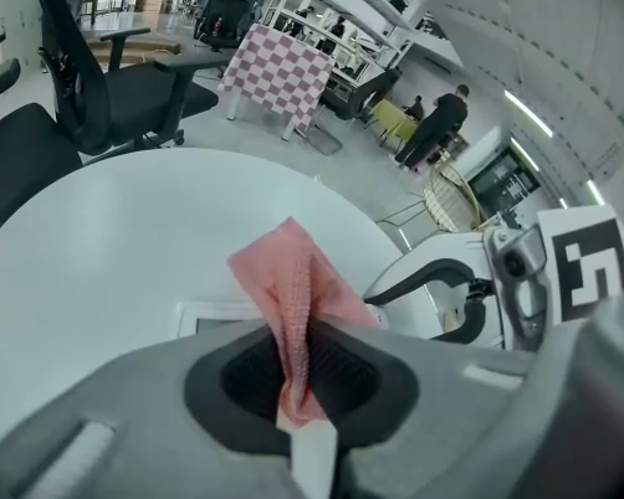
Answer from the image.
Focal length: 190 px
Seen from the camera, the surface at (298,112) lies at a depth of 120.7cm.
Seen from the camera, the surface at (226,190) lies at a depth of 16.5cm.
Seen from the camera, the surface at (306,163) lies at a depth of 150.1cm.
Seen from the camera, the surface at (413,204) lies at a depth of 232.1cm.
Seen from the camera, the surface at (445,258) lies at a depth of 13.0cm.
Seen from the camera, the surface at (284,361) lies at a depth of 10.2cm.
